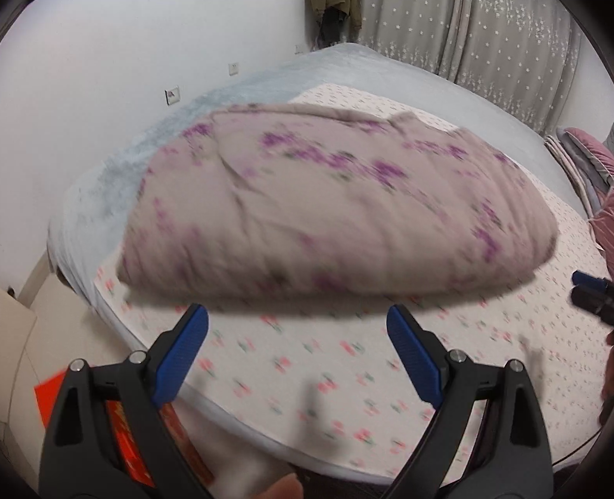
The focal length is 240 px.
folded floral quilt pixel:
(325, 216)
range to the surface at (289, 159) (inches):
8.9
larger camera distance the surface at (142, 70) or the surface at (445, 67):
surface at (445, 67)
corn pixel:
not found
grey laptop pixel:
no grey laptop in view
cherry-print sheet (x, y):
(345, 367)
